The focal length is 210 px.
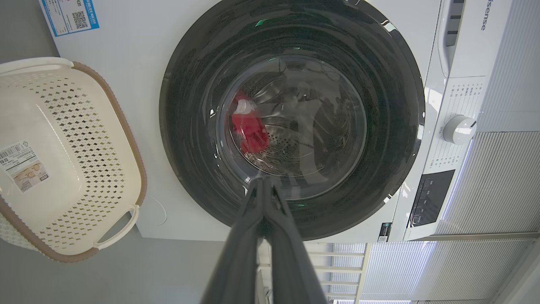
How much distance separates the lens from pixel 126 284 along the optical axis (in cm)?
52.9

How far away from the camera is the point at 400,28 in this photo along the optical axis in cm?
29.5

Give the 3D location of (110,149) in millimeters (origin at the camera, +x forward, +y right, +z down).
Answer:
(409, -324, 6)

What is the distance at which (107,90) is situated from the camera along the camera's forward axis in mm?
358

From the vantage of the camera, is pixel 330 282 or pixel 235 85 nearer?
pixel 235 85

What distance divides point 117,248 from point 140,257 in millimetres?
104

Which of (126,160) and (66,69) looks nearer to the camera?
(66,69)

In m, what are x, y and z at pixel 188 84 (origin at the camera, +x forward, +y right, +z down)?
(0.334, -0.133, -0.102)

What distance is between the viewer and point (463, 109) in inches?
13.65

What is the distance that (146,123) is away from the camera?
409 millimetres

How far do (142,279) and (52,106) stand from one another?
20.69 inches

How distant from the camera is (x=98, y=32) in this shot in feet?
1.130

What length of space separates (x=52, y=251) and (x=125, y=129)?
0.730 feet

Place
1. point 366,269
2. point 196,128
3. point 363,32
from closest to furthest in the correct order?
point 363,32 → point 196,128 → point 366,269

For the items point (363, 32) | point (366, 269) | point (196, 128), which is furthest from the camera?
point (366, 269)

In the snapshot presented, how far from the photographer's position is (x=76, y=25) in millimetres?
343

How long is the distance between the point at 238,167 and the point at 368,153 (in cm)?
26.6

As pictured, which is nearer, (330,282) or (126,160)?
(126,160)

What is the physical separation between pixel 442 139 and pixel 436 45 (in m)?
0.171

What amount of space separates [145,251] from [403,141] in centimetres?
73.8

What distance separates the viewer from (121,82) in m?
0.378

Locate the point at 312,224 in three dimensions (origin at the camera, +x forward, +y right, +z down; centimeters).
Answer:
(42.7, 9.1, 16.2)

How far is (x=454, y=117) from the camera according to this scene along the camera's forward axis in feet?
1.160
